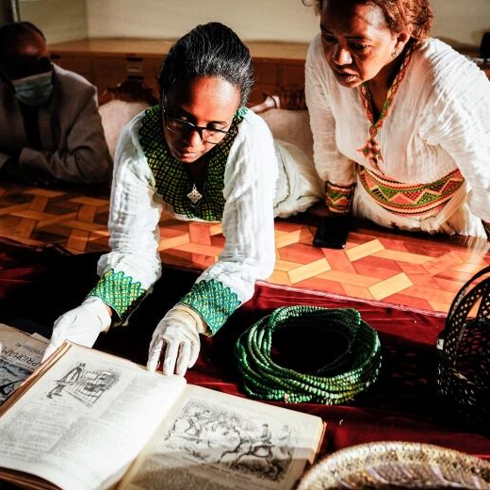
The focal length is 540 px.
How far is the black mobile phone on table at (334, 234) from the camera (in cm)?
132.2
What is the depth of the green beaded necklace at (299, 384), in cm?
79.6
